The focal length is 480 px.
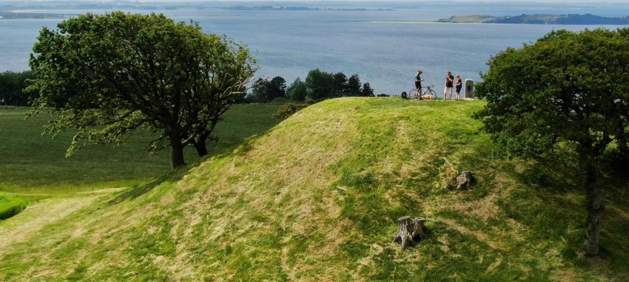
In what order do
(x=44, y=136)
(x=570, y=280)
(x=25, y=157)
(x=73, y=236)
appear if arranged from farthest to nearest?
(x=44, y=136), (x=25, y=157), (x=73, y=236), (x=570, y=280)

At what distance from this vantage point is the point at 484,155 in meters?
25.1

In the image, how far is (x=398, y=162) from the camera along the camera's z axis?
25.3m

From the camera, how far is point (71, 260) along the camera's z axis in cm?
2516

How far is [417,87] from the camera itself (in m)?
36.8

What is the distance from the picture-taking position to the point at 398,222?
20828 mm

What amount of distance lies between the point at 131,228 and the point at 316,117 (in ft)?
48.3

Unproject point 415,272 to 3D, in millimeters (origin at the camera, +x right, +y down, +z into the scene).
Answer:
(3948, 5137, 18609)

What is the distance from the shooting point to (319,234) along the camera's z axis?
21.6m

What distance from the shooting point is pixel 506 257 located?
18.7 meters

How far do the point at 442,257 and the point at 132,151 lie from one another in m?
63.1

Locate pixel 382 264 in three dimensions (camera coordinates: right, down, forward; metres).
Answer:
(2.76, 5.01, 19.22)

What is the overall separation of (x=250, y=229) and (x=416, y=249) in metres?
8.31

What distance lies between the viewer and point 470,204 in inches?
858

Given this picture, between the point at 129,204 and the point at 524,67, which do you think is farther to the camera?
the point at 129,204

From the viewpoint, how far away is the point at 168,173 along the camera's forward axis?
37844 mm

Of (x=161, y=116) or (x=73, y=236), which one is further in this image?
(x=161, y=116)

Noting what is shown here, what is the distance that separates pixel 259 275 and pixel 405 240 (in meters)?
6.35

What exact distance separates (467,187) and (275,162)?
466 inches

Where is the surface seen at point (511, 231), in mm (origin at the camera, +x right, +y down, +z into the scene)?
(8264, 3799, 19969)

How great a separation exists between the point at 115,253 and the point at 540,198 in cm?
2124

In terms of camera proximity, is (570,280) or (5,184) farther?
(5,184)

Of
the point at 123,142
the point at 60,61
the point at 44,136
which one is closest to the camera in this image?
the point at 60,61
